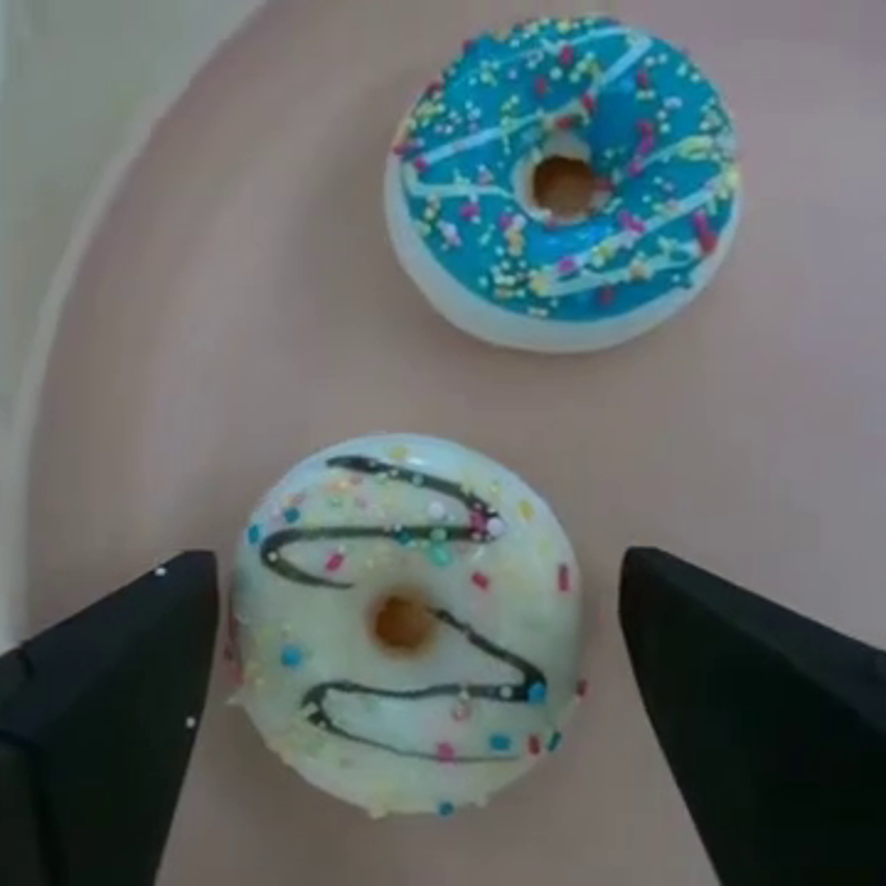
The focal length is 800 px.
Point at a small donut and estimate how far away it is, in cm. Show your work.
Location: (562, 173)
Endpoints: (385, 184), (739, 184)
Span in pixels = 739 − 385 = 354 px
Real span ≈ 4.4 cm
Depth = focal length × real span ÷ span in pixels = 800 × 4.4 ÷ 354 = 9.9 cm
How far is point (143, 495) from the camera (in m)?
0.111
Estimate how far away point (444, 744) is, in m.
0.093
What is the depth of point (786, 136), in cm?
10.9
